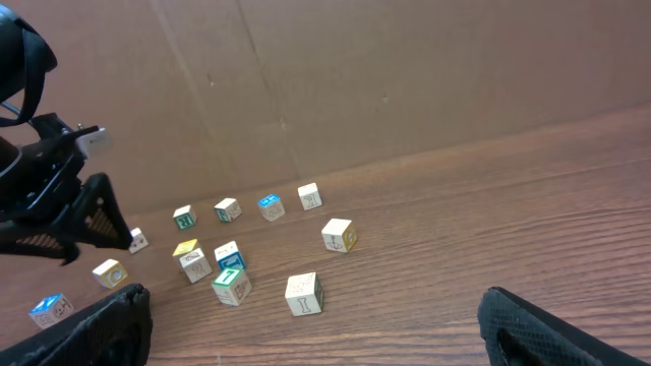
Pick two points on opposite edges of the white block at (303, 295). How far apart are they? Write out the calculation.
Actual size: about 4.0 cm
Edge pixels: (300, 274), (307, 314)
Size in pixels = sqrt((307 - 300)^2 + (314 - 274)^2) = 41 px
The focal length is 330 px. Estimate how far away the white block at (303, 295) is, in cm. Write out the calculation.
Depth = focal length * actual size / size in pixels = 330 * 4.0 / 41 = 32.2 cm
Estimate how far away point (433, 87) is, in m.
0.561
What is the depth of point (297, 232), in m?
0.489
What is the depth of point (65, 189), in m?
0.275
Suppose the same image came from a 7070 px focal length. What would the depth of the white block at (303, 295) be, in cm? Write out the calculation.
Depth = focal length * actual size / size in pixels = 7070 * 4.0 / 41 = 689.8 cm
